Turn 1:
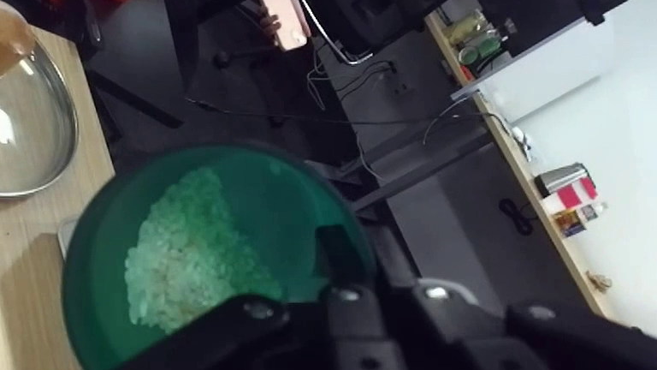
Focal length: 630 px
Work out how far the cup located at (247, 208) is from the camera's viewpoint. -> approximately 0.17 m
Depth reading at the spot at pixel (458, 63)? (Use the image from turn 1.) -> approximately 3.31 m
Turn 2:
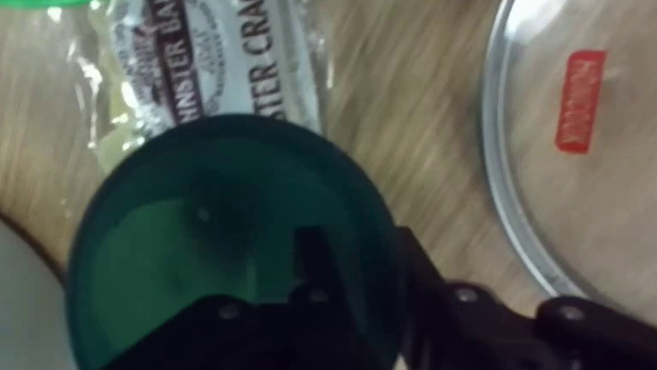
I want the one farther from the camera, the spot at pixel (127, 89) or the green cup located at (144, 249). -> the spot at pixel (127, 89)
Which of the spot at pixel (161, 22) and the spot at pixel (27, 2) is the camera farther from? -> the spot at pixel (161, 22)
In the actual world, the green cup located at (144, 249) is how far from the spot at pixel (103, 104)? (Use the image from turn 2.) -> approximately 0.08 m
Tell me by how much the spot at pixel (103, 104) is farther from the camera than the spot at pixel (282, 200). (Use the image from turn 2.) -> approximately 0.06 m
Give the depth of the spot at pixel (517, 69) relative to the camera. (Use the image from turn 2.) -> approximately 0.18 m
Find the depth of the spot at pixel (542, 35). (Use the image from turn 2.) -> approximately 0.18 m
